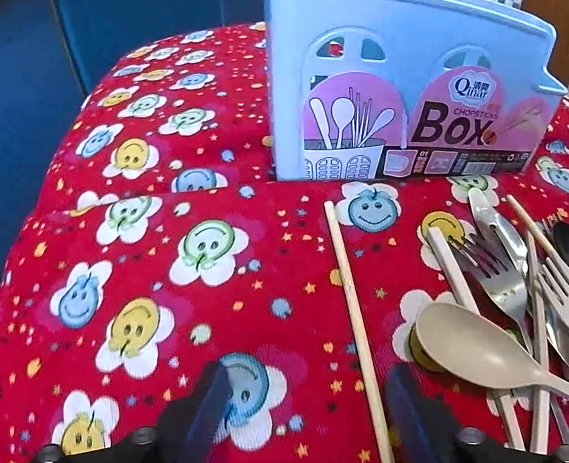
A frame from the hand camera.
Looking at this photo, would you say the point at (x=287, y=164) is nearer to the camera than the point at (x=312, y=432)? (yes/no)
no
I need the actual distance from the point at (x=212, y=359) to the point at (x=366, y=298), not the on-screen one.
0.070 m
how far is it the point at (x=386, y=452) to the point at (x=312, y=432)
0.029 m
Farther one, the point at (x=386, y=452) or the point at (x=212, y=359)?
the point at (x=212, y=359)
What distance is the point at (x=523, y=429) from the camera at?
0.098 m
